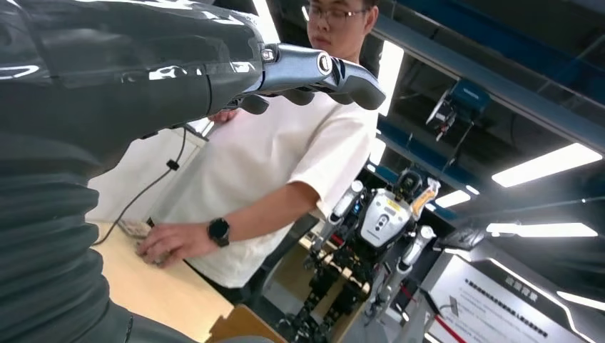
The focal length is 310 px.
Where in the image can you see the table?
(164, 293)

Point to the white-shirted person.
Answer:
(271, 157)

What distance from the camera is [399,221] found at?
2.08 meters
